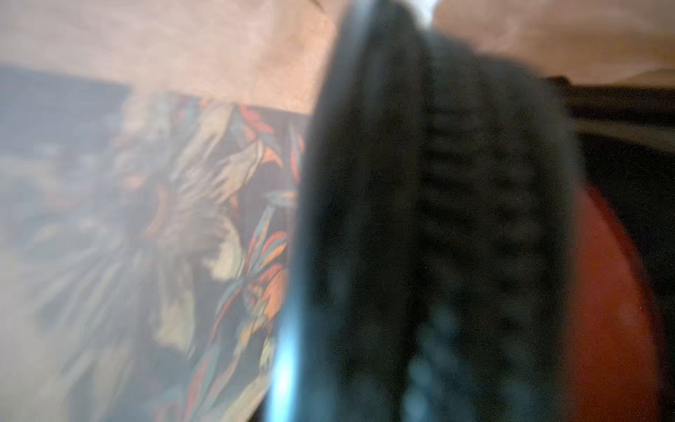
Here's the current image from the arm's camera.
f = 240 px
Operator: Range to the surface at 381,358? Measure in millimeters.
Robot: Close to 93 mm.
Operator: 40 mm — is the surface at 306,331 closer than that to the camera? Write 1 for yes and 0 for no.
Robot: 0
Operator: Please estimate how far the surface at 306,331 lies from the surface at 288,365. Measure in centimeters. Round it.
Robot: It comes to 3 cm.
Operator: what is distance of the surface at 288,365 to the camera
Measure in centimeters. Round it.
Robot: That's 7 cm.
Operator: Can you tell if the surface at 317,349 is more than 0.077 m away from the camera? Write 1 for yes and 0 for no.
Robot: 1
